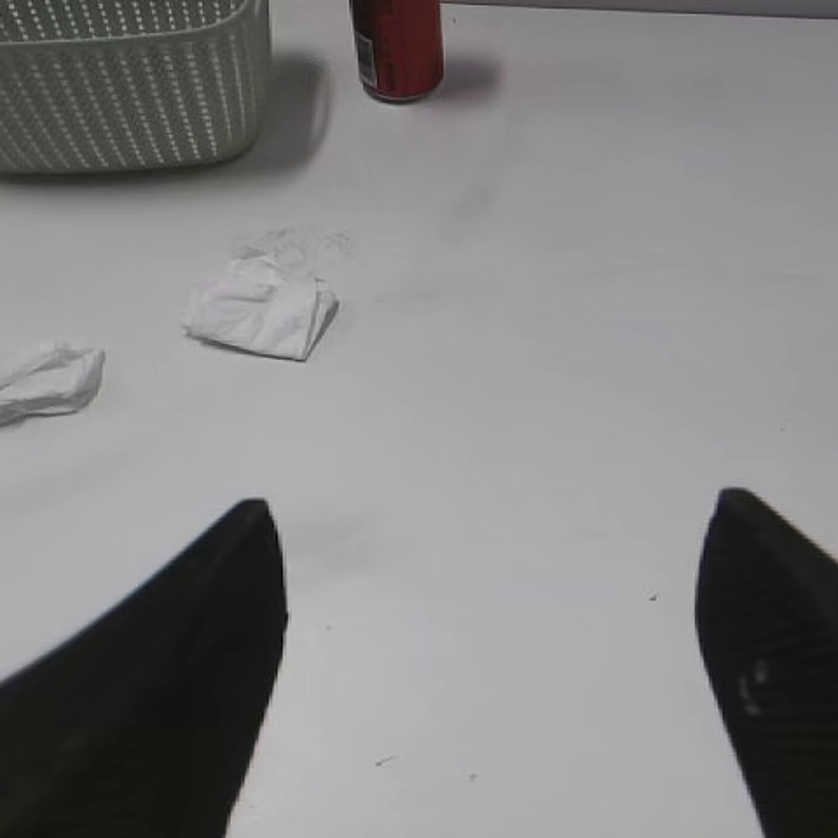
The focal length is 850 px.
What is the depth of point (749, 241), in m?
0.47
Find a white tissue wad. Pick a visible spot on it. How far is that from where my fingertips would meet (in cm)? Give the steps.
Where the fingertips would meet: at (496, 566), depth ≈ 12.1 cm
White tissue wad: at (269, 309), depth ≈ 42.5 cm
Forward = object depth − fingertip depth = 42.5 − 12.1 = 30.4 cm
Right of the fingertips ≈ -11.5 cm
Down from the fingertips ≈ -6.4 cm
Straight-line distance = √(forward² + right² + down²) = √(30.4² + (-11.5)² + (-6.4)²) = 33.1 cm
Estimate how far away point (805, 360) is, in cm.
41.6
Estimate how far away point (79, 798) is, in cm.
6.3
